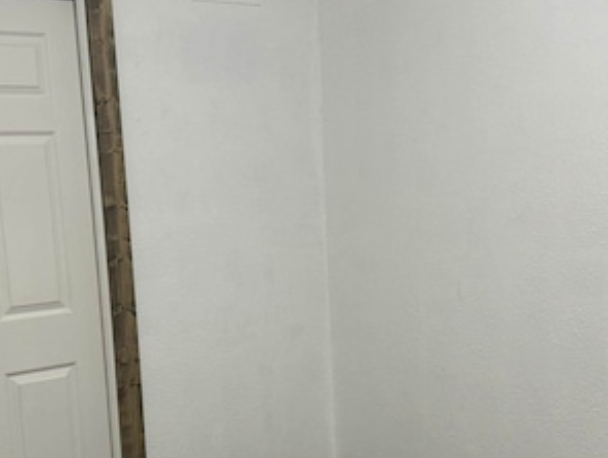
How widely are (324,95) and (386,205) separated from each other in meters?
0.56

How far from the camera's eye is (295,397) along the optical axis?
12.2 ft

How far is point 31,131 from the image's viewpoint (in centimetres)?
312

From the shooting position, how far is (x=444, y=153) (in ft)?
10.4

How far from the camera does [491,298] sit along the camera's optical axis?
302cm

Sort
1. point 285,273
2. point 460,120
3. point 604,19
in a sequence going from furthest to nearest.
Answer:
point 285,273 → point 460,120 → point 604,19

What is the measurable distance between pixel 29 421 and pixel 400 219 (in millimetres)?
1496

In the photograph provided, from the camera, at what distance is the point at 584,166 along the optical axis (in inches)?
106

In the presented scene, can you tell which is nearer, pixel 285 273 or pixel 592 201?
pixel 592 201

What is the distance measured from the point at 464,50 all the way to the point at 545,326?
948mm

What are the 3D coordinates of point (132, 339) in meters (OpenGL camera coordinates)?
(-0.61, -0.39, -3.26)

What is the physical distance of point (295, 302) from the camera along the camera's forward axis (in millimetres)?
3698

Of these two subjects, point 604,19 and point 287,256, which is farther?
point 287,256

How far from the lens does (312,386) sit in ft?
12.3

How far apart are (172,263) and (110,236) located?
0.27 metres

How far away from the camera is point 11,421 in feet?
10.2

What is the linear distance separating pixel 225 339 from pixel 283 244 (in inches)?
17.6

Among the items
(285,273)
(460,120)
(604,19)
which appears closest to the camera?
(604,19)

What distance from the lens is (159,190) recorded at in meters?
3.33

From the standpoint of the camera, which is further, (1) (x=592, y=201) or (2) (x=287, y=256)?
(2) (x=287, y=256)

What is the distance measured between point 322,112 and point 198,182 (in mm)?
627

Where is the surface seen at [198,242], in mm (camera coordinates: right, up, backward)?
(-389, -53, -3430)

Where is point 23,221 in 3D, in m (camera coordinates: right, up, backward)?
(-0.94, 0.02, -3.11)
